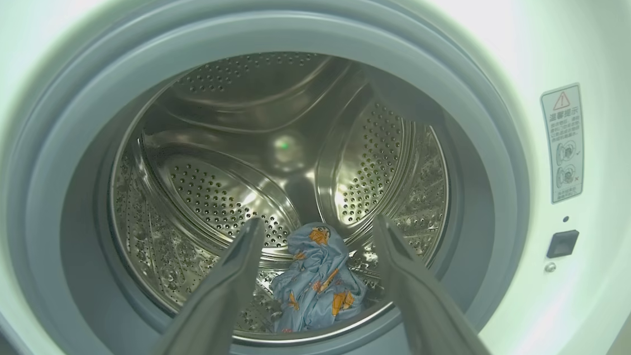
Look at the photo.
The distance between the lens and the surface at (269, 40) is 12 cm.
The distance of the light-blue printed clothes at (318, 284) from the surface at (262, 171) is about 21 cm.
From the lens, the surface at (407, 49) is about 13 cm away.
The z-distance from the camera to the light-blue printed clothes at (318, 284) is 44 cm.
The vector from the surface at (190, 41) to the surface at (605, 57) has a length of 22 cm.
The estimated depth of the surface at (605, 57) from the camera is 14 cm.
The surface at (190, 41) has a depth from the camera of 11 cm.
